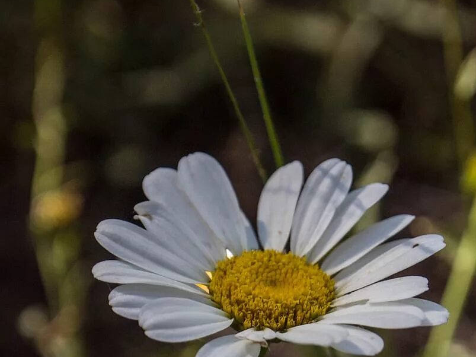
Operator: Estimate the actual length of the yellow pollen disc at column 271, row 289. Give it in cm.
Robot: 1.7 cm
